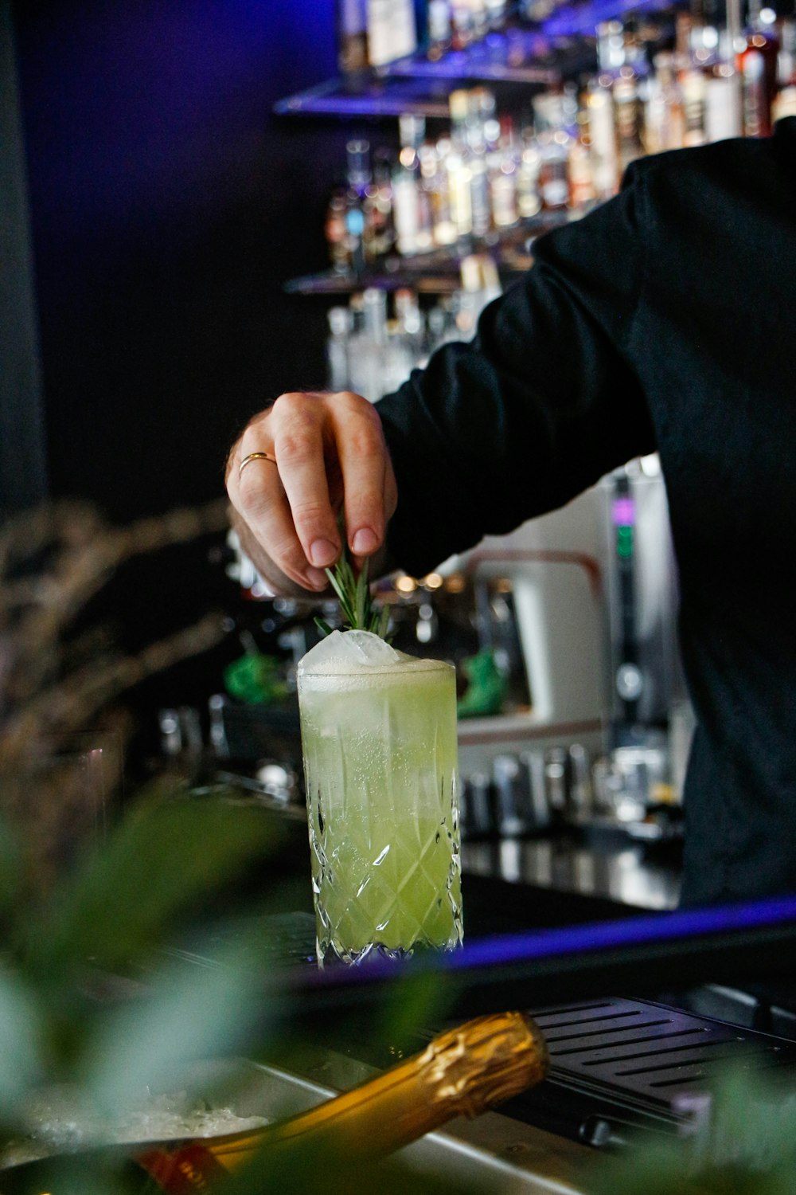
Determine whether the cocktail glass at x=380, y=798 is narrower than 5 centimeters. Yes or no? no
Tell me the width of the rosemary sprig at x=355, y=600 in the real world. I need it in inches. 1.3 inches
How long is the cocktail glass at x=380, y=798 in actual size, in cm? About 17.0 centimeters, I think.
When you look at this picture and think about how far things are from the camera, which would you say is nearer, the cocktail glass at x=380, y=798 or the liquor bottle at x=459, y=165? The cocktail glass is nearer the lens.
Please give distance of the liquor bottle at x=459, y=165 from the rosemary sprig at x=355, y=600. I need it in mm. Close to 2399 millimeters.
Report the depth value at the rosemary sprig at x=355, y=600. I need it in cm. Somewhere near 117.9 centimeters.
